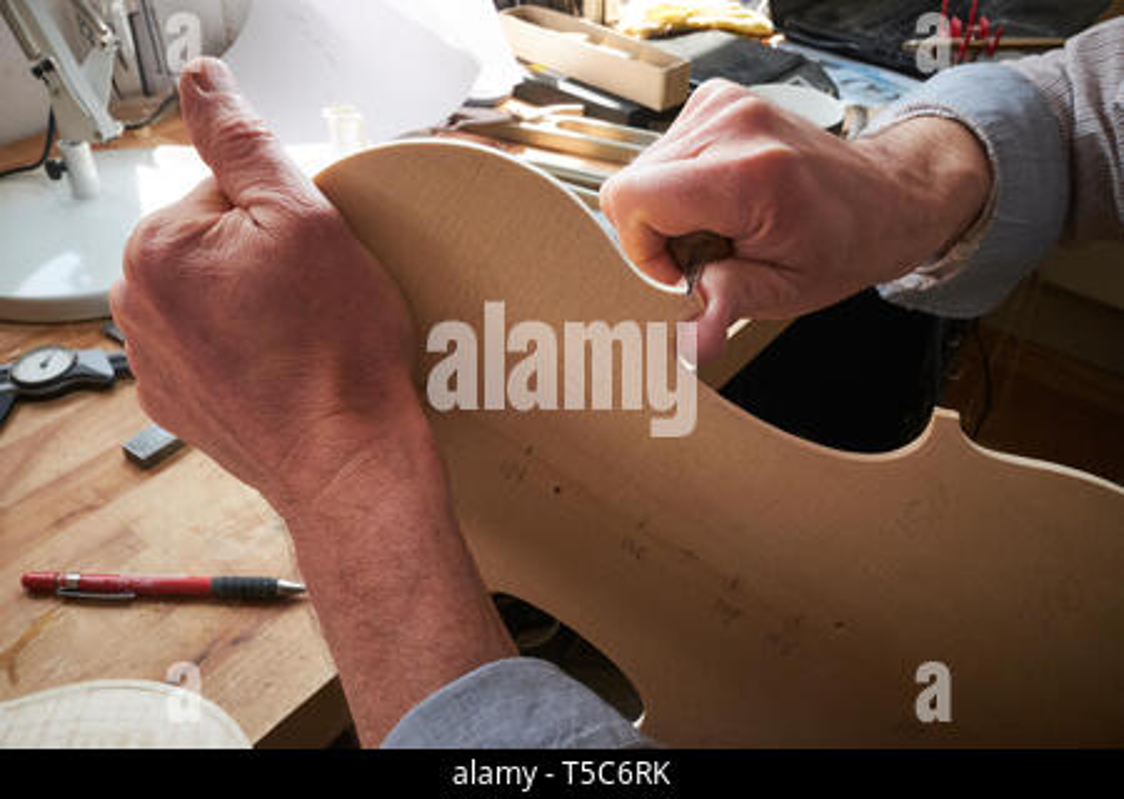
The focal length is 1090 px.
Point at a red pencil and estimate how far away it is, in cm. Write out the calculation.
Pixel: (158, 585)
Opposite edges: (21, 580), (303, 590)
Apparent size = sqrt((303 - 21)^2 + (590 - 580)^2) = 282 px
Physical size: about 14.0 cm
Distance from the camera = focal length * physical size / apparent size = 1090 * 14.0 / 282 = 54.1 cm
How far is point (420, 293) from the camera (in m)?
0.534
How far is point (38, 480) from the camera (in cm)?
59.7
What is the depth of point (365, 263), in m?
0.513
